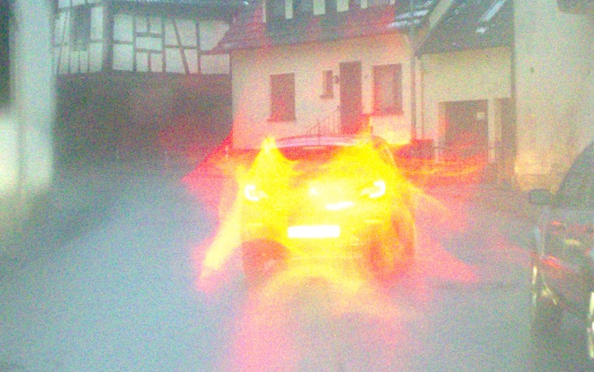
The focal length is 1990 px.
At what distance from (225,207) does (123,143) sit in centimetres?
4225

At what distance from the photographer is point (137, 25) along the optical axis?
62060 mm

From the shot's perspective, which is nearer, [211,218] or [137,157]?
[211,218]

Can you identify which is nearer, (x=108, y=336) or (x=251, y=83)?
(x=108, y=336)

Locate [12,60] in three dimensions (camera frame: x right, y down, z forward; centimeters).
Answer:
(-440, -192, 3074)

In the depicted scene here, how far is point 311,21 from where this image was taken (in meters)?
59.6

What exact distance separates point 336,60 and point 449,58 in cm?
597

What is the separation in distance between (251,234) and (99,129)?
43.1m

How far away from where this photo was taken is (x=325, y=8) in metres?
58.5

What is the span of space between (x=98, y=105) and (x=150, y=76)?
2.09 metres

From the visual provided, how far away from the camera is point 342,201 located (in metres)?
19.8

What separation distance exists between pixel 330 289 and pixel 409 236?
0.94 m

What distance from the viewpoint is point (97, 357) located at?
1421 cm

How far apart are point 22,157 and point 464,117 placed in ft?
86.2

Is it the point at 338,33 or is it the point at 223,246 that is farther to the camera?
the point at 338,33

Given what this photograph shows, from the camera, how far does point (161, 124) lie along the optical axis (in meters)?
62.4

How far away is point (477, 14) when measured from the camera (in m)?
51.8

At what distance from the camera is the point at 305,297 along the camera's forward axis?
19.7 meters

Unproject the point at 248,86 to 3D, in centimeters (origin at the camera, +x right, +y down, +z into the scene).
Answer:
(-156, -319, 6421)

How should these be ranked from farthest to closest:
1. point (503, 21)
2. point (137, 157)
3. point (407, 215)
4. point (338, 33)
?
point (137, 157)
point (338, 33)
point (503, 21)
point (407, 215)

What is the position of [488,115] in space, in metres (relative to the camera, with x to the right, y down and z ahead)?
(4.96, -1.81, 51.67)

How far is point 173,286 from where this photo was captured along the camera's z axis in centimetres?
2000

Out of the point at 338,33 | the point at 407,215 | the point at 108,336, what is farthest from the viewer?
the point at 338,33
